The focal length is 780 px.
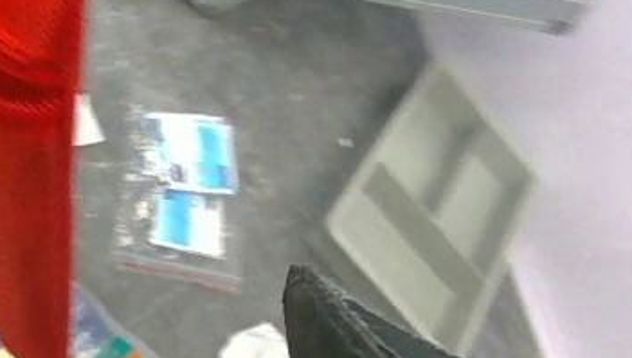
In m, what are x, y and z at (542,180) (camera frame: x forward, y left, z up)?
(0.730, -0.188, -0.002)

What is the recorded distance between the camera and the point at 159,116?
505mm

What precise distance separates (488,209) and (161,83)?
0.325m

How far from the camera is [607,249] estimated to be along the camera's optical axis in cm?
69.7

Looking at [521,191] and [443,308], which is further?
[521,191]

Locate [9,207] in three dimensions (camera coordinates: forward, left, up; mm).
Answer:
(169, 70, -7)

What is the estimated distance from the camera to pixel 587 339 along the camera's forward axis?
0.713 metres

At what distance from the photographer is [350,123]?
64.5 centimetres

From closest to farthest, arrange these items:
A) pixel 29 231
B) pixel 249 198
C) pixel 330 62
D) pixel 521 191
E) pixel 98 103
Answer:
1. pixel 29 231
2. pixel 98 103
3. pixel 249 198
4. pixel 330 62
5. pixel 521 191

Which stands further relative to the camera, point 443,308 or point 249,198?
point 443,308

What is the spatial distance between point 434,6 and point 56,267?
0.427 meters

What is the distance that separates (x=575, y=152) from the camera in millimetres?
709

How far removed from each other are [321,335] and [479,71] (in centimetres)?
66.4

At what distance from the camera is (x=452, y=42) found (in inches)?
30.58

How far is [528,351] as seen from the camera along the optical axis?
0.697 meters

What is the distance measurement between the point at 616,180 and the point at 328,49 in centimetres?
25.2

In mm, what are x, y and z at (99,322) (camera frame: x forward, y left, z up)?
(427, 122, -82)

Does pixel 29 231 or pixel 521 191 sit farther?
pixel 521 191

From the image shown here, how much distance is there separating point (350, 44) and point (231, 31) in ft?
0.420

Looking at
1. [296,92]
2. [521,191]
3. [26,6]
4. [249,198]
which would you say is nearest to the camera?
[26,6]

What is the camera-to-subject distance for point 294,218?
56.7 centimetres

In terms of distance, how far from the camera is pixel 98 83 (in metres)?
0.491

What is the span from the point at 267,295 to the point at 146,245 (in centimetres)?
9.6
